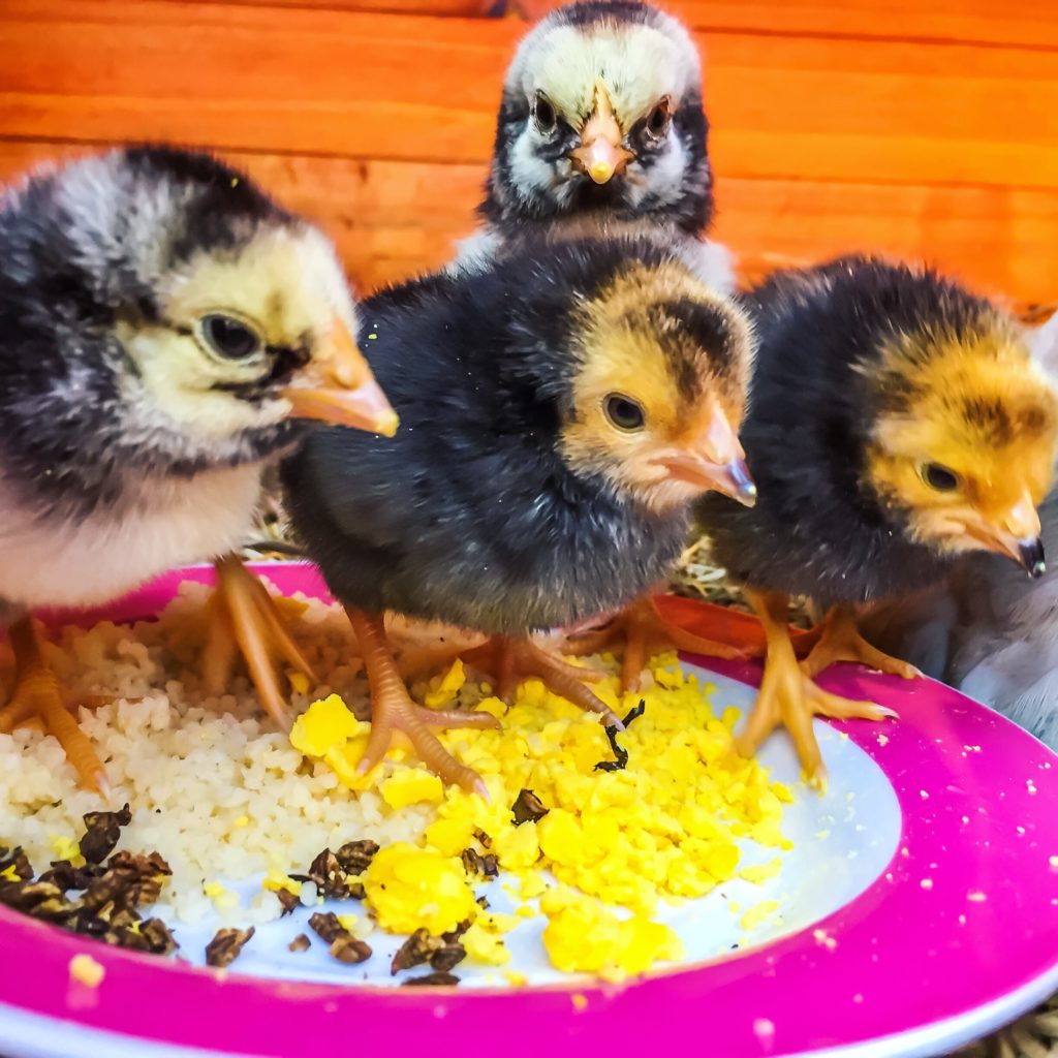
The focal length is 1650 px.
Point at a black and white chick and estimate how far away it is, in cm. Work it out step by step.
Pixel: (524, 460)
Endpoints: (363, 769), (685, 266)
Span in the image = √((685 - 363)² + (769 - 266)²) = 597 px
Physical span ≈ 9.5 cm
Distance = focal length · physical span / span in the image = 1650 · 9.5 / 597 = 26.3 cm
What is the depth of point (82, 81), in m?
0.39
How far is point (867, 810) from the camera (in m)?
0.28
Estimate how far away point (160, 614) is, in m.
0.33
